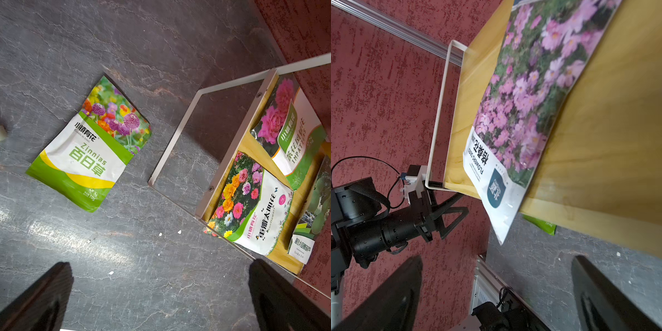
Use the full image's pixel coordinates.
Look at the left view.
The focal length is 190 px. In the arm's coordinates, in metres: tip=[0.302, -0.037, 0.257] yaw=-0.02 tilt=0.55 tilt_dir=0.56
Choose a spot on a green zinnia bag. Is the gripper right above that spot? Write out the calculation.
Green zinnia bag: pixel (91, 146)
Going straight down, the gripper lands at: (93, 172)
Error right in the picture ≈ -0.002 m
Error up in the picture ≈ 0.041 m
Picture right, in the arm's axes = (cos(yaw), sin(yaw)) = (cos(-0.02), sin(-0.02)) = (1.000, -0.020)
Picture up, in the arm's axes = (-sin(yaw), cos(yaw)) = (0.020, 1.000)
Move = error right · picture right + error up · picture up = -0.002 · (1.000, -0.020) + 0.041 · (0.020, 1.000) = (-0.001, 0.041) m
New position = tip + move = (0.302, -0.037) + (-0.001, 0.041) = (0.301, 0.004) m
Length of the move = √((-0.001)² + 0.041²) = 0.041 m
Lined up (within 0.02 m)? 0.041 ≥ 0.02, so no
